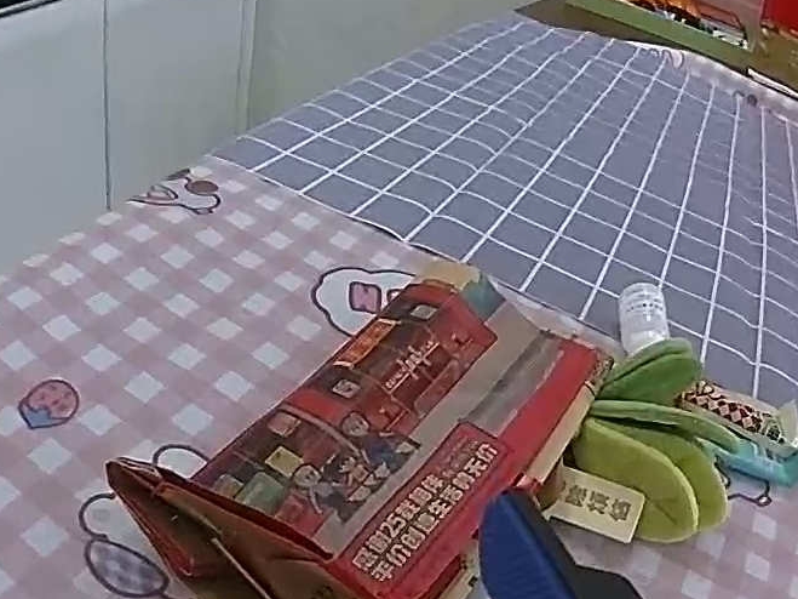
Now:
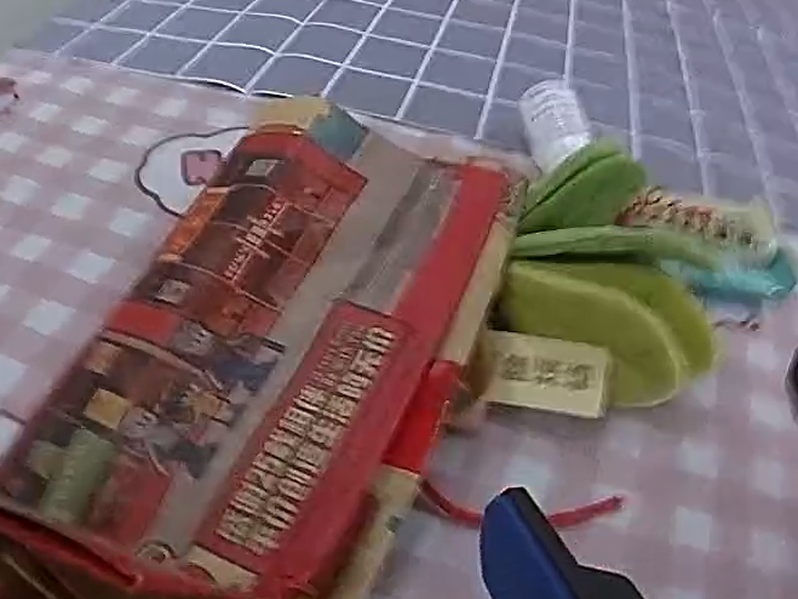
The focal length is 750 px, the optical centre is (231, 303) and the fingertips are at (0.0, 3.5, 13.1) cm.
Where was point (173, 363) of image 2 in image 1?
[339, 439]
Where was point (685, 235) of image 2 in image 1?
[724, 423]
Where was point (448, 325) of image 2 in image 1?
[536, 454]
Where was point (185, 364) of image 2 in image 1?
[347, 442]
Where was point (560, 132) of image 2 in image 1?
[645, 326]
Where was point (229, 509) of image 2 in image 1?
[363, 547]
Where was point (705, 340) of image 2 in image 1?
[719, 503]
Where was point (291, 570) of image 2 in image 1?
[400, 595]
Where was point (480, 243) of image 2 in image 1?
[569, 399]
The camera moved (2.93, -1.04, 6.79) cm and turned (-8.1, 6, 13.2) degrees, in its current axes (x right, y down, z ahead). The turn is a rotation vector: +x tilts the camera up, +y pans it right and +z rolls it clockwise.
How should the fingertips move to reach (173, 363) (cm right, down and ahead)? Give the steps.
In image 1: (339, 439)
Lens distortion: small
With the camera's turn undone = (339, 439) rotated by (8.1, -6, -13.2) degrees = (275, 313)
Disparity in x = 275 − 173 = 102 px
Pixels from centre = 275 − 231 = 44 px
Depth = (focal length × move right − pixels from centre × move ahead) ÷ disparity = (750 × 2.93 − 44 × 6.79) ÷ 102 = (2197.5 − 298.76) ÷ 102 = 1898.74 ÷ 102 = 18.6 cm
Right of the camera = (x − centre x) × depth ÷ focal length = (173 − 231) × 18.6 ÷ 750 = -1.4 cm
Down from the camera = (y − centre y) × depth ÷ focal length = (363 − 303) × 18.6 ÷ 750 = 1.5 cm
Offset = (right, down, depth) − fingertips = (-1.4, 1.5, 18.6) − (0.0, 3.5, 13.1) = (-1.4, -2.0, 5.5) cm
If I closed now, would that point be between the fingertips? no
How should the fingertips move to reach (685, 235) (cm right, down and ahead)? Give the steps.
In image 1: (724, 423)
Lens distortion: too large to triangulate
Depth by eye ≈ 22.6 cm
Right of the camera ≈ 15.8 cm
Down from the camera ≈ -2.4 cm
Offset = (right, down, depth) − fingertips = (15.8, -2.4, 22.6) − (0.0, 3.5, 13.1) = (15.8, -5.9, 9.5) cm
If I closed now, would that point be between the fingertips? no
